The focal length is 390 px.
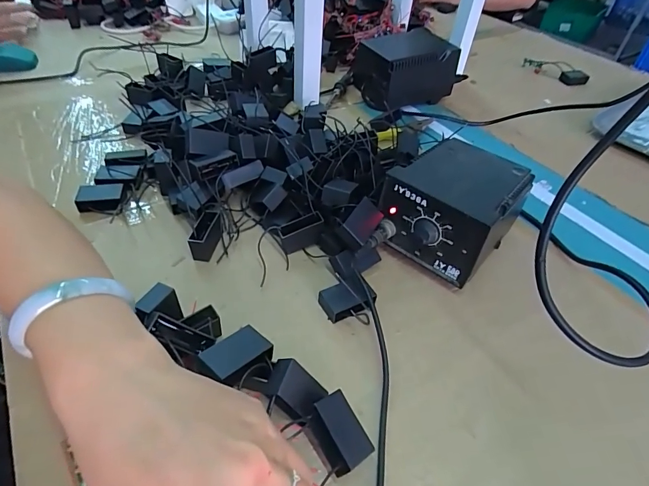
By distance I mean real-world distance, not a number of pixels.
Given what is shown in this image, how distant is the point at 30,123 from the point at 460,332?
2.080 feet

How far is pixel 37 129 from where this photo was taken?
1.808ft

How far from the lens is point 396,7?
793 millimetres

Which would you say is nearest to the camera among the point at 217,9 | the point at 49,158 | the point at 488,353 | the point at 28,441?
the point at 28,441

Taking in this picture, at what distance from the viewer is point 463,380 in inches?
13.07

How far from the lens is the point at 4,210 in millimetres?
262

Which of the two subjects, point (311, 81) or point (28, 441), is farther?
point (311, 81)

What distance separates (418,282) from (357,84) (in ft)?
1.561

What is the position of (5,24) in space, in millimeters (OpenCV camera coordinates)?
(-596, -410, 733)

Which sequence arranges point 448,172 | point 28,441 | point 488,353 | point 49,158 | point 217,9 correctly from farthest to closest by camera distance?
point 217,9, point 49,158, point 448,172, point 488,353, point 28,441

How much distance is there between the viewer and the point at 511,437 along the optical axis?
30.0 cm

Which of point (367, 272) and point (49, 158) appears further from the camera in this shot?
point (49, 158)

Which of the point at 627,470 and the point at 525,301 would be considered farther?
the point at 525,301

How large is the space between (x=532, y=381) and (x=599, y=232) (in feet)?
0.853

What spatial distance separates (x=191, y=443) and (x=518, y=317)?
1.043 feet

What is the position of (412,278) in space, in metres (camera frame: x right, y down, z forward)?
(0.093, 0.038, 0.414)

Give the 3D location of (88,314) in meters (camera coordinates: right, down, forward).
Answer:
(-0.127, 0.038, 0.210)

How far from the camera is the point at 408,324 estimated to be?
372mm

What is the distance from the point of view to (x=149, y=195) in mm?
477

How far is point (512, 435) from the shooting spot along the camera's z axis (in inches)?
11.82

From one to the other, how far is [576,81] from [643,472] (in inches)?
31.24

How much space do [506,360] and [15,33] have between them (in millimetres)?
1009

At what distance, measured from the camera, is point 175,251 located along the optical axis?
16.15 inches
